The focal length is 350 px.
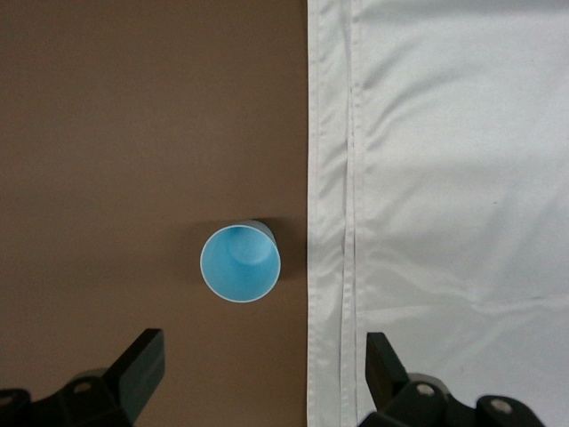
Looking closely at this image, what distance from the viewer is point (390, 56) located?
367mm

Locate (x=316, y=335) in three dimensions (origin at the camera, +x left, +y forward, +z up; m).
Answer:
(-0.035, 0.424, -0.146)

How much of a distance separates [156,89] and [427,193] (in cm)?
32.5

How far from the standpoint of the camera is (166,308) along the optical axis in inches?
16.59

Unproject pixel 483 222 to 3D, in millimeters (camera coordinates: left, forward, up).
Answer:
(-228, 398, -6)

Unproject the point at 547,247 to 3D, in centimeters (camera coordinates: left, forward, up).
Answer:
(-30.6, 40.2, -3.6)

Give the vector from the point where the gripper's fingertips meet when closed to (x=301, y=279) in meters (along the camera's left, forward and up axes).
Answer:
(-0.028, 0.250, -0.013)

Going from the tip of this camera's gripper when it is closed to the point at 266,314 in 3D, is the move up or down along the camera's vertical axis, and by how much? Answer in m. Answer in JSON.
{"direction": "down", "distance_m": 0.057}

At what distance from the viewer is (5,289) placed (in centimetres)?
41.7

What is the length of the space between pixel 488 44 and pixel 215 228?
36.0cm

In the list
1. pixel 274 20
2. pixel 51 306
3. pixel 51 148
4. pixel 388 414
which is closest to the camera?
pixel 388 414

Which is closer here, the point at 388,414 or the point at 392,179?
the point at 388,414

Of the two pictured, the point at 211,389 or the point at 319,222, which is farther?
the point at 211,389

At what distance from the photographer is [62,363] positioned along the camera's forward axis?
0.434 metres

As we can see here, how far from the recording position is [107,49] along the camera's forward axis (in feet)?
1.214

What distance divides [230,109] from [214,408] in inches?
14.72

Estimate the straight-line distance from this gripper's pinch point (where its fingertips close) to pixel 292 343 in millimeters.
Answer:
281

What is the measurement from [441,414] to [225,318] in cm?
35.6

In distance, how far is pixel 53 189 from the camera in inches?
15.62

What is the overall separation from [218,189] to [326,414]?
319 millimetres

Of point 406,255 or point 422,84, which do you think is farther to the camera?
point 406,255

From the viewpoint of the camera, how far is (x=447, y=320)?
419 mm

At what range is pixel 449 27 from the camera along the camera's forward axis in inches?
14.19

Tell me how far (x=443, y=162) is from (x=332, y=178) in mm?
126

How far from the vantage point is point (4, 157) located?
1.280 feet

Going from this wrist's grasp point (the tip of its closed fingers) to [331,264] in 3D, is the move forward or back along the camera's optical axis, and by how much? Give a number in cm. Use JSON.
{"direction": "forward", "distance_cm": 24.5}

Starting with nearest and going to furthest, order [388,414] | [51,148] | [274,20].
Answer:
[388,414], [274,20], [51,148]
